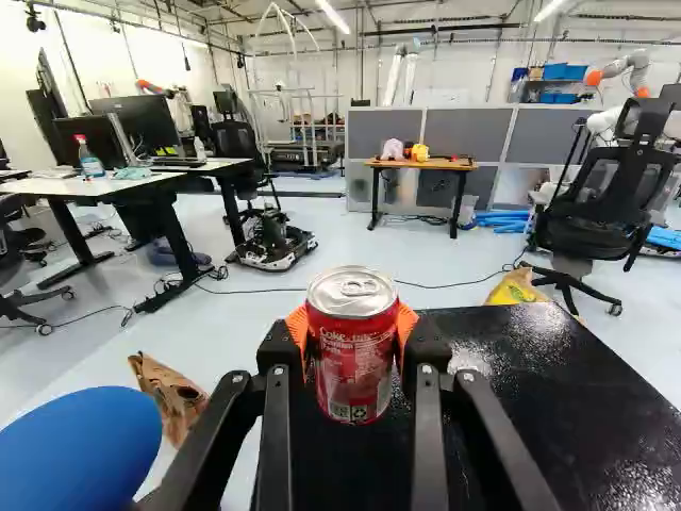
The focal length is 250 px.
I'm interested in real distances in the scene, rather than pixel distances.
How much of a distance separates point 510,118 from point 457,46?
17.642 ft

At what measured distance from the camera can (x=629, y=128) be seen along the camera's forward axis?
1138mm

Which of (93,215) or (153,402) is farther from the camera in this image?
(93,215)

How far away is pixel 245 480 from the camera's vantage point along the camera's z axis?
2.842ft

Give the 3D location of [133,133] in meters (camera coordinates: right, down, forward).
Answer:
(-1.421, -0.873, 1.614)

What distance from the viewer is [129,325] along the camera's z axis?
1552mm

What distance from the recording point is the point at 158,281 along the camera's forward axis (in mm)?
1878

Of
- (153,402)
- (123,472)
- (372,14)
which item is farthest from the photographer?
(372,14)

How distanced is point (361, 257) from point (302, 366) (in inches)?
84.89

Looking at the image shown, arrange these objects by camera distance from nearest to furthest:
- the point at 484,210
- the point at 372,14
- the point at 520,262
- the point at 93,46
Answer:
the point at 520,262 < the point at 484,210 < the point at 93,46 < the point at 372,14

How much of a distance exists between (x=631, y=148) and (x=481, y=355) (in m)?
1.520

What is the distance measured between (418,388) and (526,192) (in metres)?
3.417

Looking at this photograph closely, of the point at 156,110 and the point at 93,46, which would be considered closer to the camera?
the point at 156,110

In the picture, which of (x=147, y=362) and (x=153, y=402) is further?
(x=147, y=362)

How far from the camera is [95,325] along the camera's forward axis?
155.3cm

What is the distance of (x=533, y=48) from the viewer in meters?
5.630

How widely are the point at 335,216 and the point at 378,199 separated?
0.575m

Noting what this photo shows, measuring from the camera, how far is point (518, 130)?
2.532 meters

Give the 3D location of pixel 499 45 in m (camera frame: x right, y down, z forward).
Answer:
(3.424, -5.182, 5.776)

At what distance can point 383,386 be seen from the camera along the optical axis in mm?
174

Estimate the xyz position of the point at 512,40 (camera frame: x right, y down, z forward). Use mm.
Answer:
(3677, -5219, 5686)

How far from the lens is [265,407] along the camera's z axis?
107mm

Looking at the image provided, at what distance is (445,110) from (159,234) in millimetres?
3306
